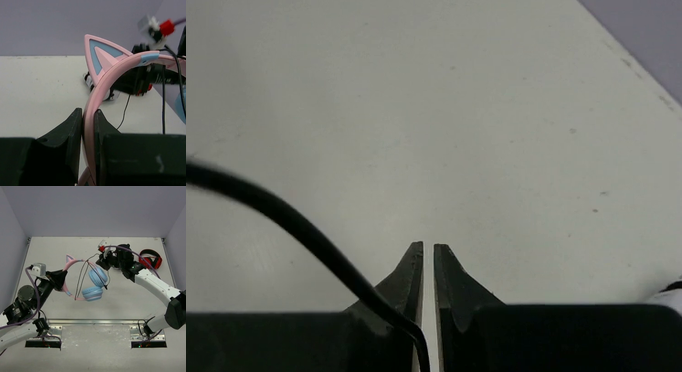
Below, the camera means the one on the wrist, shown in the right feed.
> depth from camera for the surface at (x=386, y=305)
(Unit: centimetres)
Looks like 8.1 centimetres.
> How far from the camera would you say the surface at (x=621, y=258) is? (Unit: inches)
Roughly 15.7 inches from the viewpoint.
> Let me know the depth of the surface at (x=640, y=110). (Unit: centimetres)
It's 47.8 centimetres away.
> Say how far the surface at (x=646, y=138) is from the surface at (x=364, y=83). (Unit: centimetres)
Around 37.0 centimetres, point to point.
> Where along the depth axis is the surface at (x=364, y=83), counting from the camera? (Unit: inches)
It's roughly 18.4 inches from the lens.
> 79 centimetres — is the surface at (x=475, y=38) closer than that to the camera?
Yes
